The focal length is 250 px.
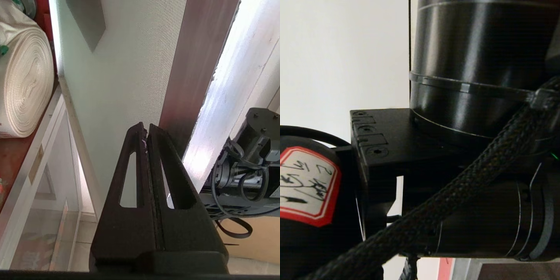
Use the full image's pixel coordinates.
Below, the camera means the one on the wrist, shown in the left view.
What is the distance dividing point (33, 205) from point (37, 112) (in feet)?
0.68

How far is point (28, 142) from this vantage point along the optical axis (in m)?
0.54

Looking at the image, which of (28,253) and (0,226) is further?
(28,253)

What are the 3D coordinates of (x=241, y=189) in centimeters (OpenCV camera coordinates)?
(15.3, 7.5, 39.1)

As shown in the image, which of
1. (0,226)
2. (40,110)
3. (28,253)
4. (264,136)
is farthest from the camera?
(40,110)

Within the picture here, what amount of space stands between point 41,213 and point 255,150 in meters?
0.48

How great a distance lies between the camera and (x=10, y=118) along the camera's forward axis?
0.46 meters

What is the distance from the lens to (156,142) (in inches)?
4.94

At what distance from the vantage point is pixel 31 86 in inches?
21.16

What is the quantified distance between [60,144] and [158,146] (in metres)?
0.64

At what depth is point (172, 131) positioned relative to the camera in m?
0.14

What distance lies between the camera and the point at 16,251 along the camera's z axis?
0.45 m

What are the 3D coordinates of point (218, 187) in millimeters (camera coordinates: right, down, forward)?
(120, 74, 398)

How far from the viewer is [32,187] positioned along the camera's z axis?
1.706ft

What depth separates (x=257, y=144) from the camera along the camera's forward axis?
335 mm

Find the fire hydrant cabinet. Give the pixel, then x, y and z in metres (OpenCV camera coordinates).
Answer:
[25, 171], at (-0.231, 0.062, 0.495)

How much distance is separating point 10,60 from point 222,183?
0.43 metres

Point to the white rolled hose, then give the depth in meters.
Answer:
(17, 85), 0.477 meters
